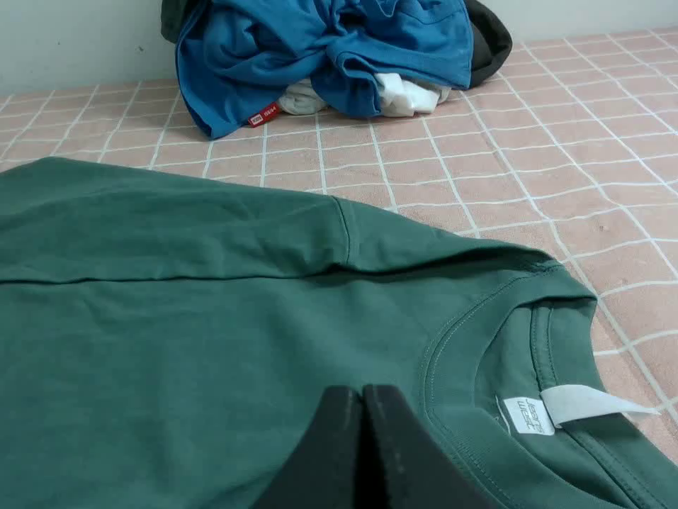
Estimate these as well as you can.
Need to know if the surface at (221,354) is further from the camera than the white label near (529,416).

yes

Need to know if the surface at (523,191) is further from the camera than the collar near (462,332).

yes

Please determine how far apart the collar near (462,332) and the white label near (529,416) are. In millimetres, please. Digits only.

63

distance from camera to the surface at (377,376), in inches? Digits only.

12.5

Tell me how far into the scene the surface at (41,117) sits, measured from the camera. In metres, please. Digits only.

0.663

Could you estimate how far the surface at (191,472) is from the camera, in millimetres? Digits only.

281

